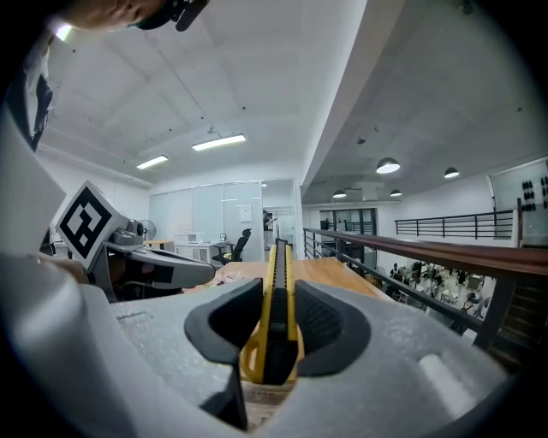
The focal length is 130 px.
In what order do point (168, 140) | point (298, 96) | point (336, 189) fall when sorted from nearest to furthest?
point (298, 96) → point (168, 140) → point (336, 189)

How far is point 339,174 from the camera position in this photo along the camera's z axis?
198.11 inches

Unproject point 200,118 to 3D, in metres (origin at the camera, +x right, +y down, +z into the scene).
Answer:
(-1.833, -2.379, 2.443)

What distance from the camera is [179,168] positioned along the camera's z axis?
12.237 ft

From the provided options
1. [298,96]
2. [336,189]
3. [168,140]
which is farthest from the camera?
[336,189]

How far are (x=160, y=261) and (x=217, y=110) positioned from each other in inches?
138.78

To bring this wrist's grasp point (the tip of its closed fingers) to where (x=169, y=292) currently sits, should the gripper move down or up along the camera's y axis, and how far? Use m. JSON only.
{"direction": "down", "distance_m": 0.046}

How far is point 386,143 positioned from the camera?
9.038ft

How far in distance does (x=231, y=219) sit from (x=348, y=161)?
4.326m

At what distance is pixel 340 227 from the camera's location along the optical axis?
540.6 centimetres

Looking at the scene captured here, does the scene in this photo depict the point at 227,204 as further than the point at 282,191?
No

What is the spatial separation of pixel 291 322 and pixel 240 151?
13.494 feet

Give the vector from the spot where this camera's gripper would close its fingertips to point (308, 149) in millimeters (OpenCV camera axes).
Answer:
(624, -1302, 2119)

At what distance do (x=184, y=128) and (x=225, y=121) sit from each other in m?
1.201

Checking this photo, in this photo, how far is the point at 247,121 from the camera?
271.6 cm

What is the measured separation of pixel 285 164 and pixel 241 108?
5.927ft

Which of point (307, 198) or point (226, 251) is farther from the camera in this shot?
point (307, 198)

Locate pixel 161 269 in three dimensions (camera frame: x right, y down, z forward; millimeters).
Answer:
(-117, 56, 100)

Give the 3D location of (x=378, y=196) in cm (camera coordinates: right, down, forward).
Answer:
(451.1, -85.3, 478.8)

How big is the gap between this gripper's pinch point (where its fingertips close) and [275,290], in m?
0.016

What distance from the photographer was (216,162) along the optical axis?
3623mm

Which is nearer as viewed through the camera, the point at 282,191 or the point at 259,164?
the point at 259,164

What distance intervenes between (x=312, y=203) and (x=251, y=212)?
10.335ft

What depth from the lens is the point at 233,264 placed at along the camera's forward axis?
110.7cm

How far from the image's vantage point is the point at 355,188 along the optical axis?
5.065m

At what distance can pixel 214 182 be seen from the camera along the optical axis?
3560 millimetres

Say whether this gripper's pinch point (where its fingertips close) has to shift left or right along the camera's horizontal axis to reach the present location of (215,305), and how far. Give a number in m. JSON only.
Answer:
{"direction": "left", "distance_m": 0.026}
